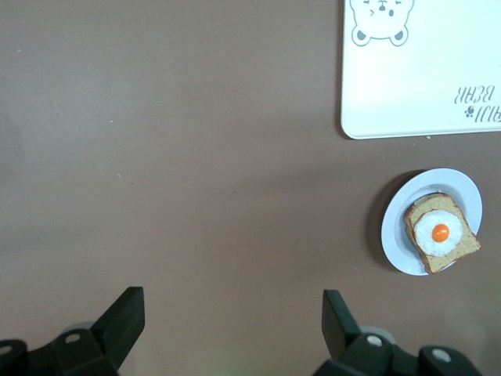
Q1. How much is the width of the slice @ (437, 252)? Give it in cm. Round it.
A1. 11

